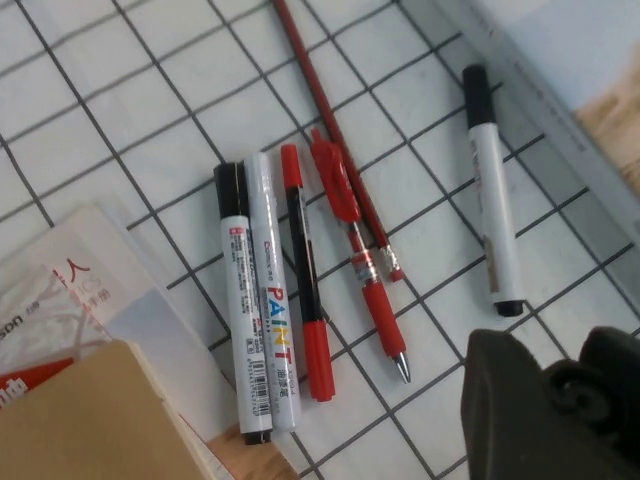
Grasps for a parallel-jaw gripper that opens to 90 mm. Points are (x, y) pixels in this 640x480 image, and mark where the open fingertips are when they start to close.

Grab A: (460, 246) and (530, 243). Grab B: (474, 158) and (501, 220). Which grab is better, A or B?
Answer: A

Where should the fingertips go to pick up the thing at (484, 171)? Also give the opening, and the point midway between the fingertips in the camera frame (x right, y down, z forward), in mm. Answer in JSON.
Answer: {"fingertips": [[454, 190], [521, 187]], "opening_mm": 38, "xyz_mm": [97, -33, 340]}

